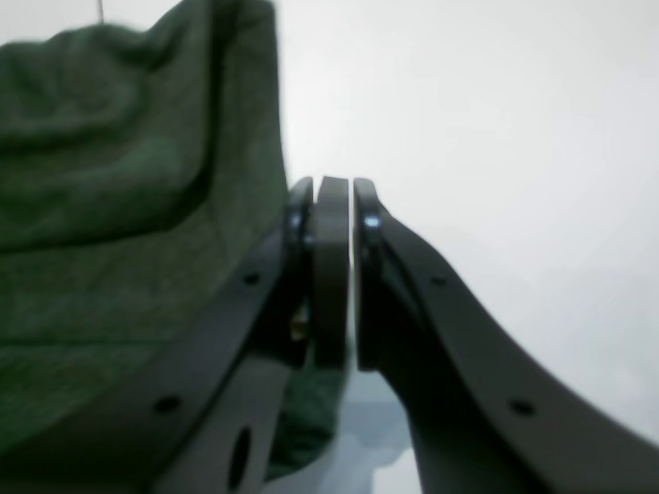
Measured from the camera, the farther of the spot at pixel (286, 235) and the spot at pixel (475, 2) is the spot at pixel (475, 2).
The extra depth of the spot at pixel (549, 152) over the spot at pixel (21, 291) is 44 mm.
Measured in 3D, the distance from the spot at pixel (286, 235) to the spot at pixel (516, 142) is 137 mm.
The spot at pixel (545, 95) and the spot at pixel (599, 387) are 140 mm apart.
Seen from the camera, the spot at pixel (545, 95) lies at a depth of 189 mm.
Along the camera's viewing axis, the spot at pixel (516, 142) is 189 mm out.
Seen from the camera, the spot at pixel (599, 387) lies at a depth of 207 mm.
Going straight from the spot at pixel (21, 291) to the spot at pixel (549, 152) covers 212 mm.
